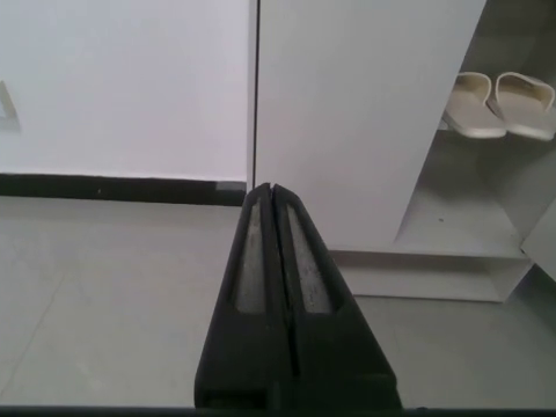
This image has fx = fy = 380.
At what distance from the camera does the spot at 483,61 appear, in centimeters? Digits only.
78.2

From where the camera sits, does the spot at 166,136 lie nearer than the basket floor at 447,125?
no basket floor in this image

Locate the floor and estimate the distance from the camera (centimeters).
45,313, 72.1 centimeters

